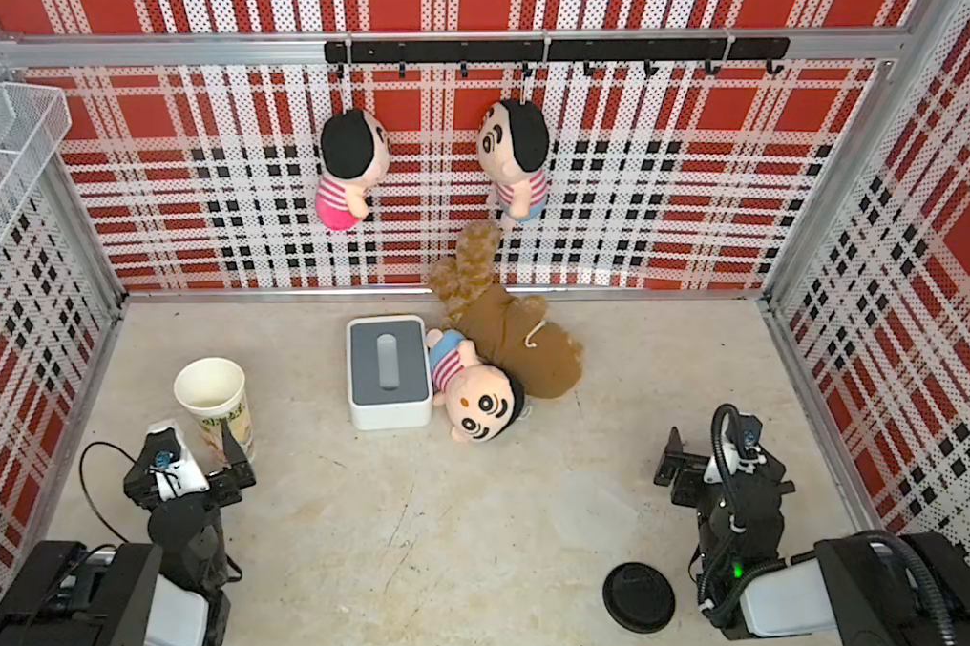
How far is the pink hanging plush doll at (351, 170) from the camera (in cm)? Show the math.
Actual span ~ 16.7 cm
Edges: (351, 109), (351, 230)
Apparent span = 230 - 109 = 121 px
Focal length ~ 700 px
Distance = focal length * actual span / apparent span = 700 * 16.7 / 121 = 96.6 cm
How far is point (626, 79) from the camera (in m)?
0.982
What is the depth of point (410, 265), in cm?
126.9
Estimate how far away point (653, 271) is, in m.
1.262
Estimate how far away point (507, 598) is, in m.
0.893
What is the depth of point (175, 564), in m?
0.673
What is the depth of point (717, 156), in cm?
107.7
